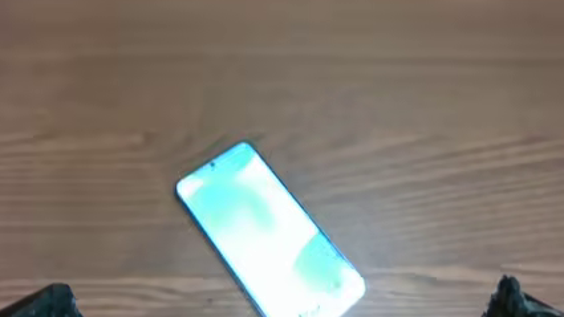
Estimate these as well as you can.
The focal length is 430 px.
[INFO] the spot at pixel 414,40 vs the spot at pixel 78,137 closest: the spot at pixel 78,137
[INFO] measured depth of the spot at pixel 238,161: 36 cm
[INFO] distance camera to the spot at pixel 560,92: 43 cm
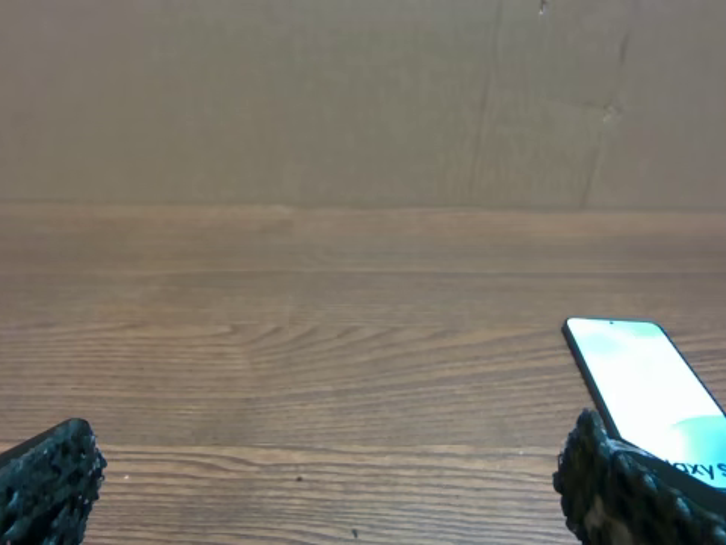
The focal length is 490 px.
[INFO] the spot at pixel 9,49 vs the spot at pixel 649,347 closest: the spot at pixel 649,347
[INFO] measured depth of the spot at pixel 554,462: 30 cm
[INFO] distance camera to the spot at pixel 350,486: 28 cm
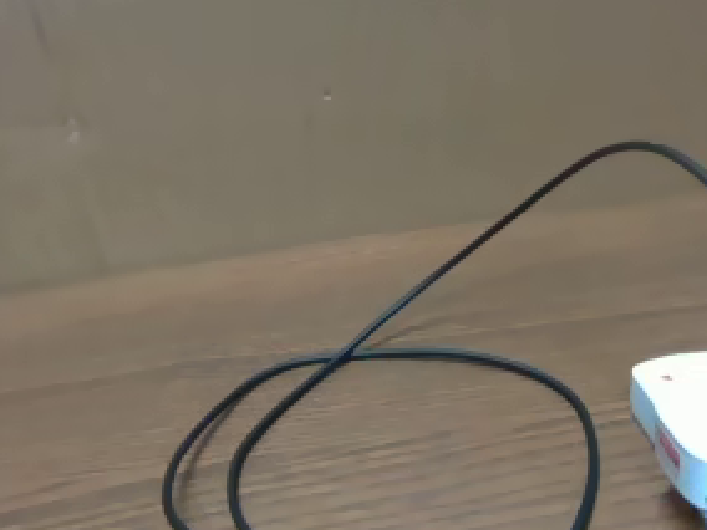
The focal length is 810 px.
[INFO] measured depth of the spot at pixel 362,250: 63 cm
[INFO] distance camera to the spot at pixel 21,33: 57 cm
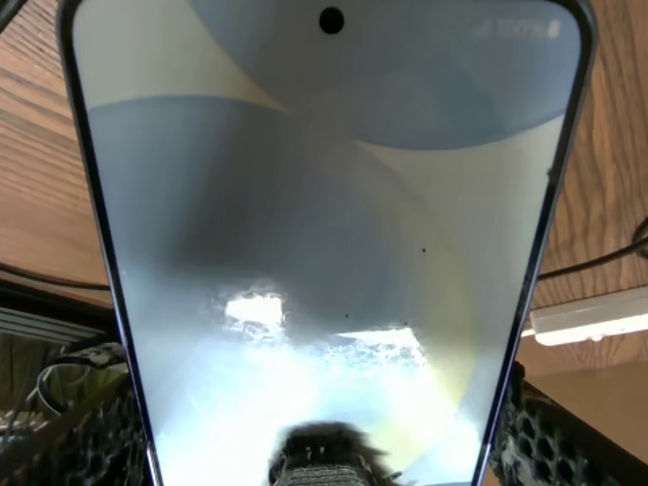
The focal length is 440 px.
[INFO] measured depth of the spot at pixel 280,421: 9 cm
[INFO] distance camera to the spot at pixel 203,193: 7 cm
